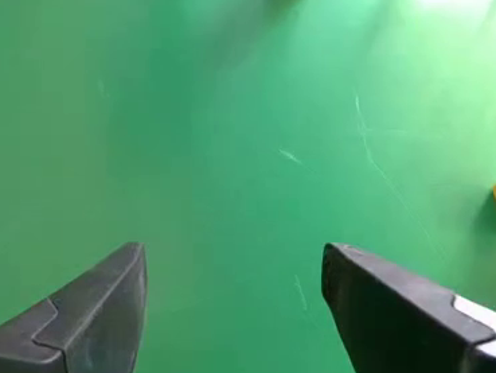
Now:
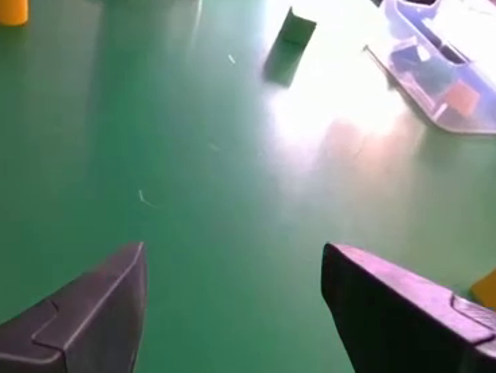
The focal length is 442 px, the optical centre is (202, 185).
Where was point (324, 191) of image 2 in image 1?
[326, 67]
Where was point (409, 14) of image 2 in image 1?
out of view
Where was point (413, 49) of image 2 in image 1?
out of view
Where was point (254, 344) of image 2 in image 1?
[192, 247]
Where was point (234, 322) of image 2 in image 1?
[175, 225]
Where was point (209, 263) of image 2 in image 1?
[160, 160]
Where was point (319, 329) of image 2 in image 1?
[272, 233]
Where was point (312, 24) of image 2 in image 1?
out of view
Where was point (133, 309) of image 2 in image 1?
on the gripper
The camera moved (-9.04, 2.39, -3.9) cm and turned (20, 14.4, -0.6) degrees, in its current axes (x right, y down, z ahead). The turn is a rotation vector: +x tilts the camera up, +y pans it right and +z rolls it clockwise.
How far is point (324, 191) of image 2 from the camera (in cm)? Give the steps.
In image 1: (326, 67)
Lens distortion: small
Corrected for the turn = (326, 67) rotated by (-20, -14.4, 0.6) degrees = (209, 227)
Parallax in x = 209 - 324 = -115 px
Pixels from centre = 209 - 202 = 7 px
Depth = (focal length * move right - pixels from centre * move ahead) / parallax = (442 * (-9.04) - 7 * (-3.9)) / (-115) = (-3995.68 - (-27.3)) / (-115) = -3968.38 / (-115) = 34.5 cm
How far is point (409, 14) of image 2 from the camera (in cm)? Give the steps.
In image 1: out of view, so can't triangulate
Estimated depth ~ 55.5 cm
